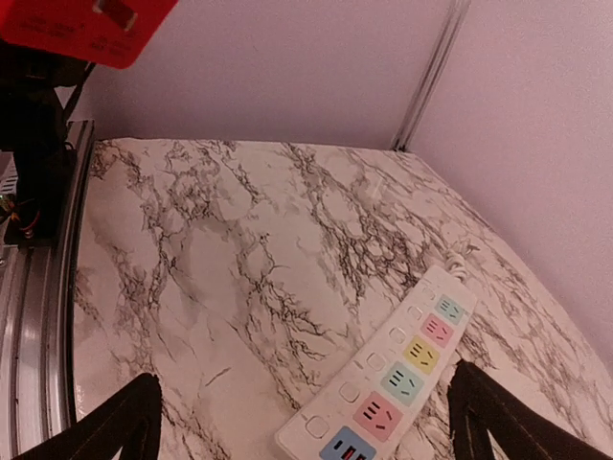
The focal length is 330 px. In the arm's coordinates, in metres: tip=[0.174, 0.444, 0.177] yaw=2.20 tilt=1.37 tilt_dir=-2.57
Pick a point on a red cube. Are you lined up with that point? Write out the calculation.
Red cube: at (86, 29)
Spot straight below the gripper: below the image
Error right in the image ≈ -0.087 m
Error up in the image ≈ 0.050 m
Image right, in the arm's axes = (cos(yaw), sin(yaw)) = (cos(2.20), sin(2.20)) = (-0.589, 0.808)
Image up, in the arm's axes = (-sin(yaw), cos(yaw)) = (-0.808, -0.589)
Move = error right × image right + error up × image up = -0.087 × (-0.589, 0.808) + 0.050 × (-0.808, -0.589) = (0.011, -0.100) m
Goal = tip + move = (0.174, 0.444) + (0.011, -0.100) = (0.185, 0.344) m
Length of the move = √(0.011² + (-0.100)²) = 0.101 m
Lined up (within 0.02 m)? 0.101 ≥ 0.02, so no
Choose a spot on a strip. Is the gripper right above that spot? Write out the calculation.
Strip: at (397, 388)
Spot straight below the gripper: below the image
Error right in the image ≈ 0.125 m
Error up in the image ≈ 0.072 m
Image right, in the arm's axes = (cos(yaw), sin(yaw)) = (cos(2.20), sin(2.20)) = (-0.589, 0.808)
Image up, in the arm's axes = (-sin(yaw), cos(yaw)) = (-0.808, -0.589)
Move = error right × image right + error up × image up = 0.125 × (-0.589, 0.808) + 0.072 × (-0.808, -0.589) = (-0.132, 0.059) m
Goal = tip + move = (0.174, 0.444) + (-0.132, 0.059) = (0.042, 0.503) m
Length of the move = √((-0.132)² + 0.059²) = 0.145 m
Lined up (within 0.02 m)? 0.145 ≥ 0.02, so no
